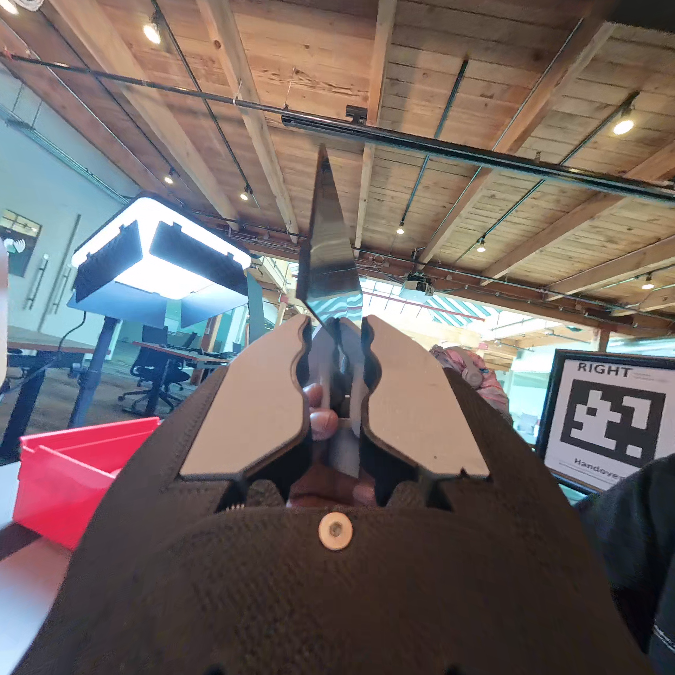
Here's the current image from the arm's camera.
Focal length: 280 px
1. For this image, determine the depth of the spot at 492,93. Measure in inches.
89.9 in.
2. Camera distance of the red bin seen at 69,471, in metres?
0.334 m.
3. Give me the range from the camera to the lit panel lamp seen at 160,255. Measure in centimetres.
40.9 cm.
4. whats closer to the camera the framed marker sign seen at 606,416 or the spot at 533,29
The framed marker sign seen at 606,416.
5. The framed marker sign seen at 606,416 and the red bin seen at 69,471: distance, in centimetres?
92.8 cm.
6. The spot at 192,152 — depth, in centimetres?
381.5 cm.
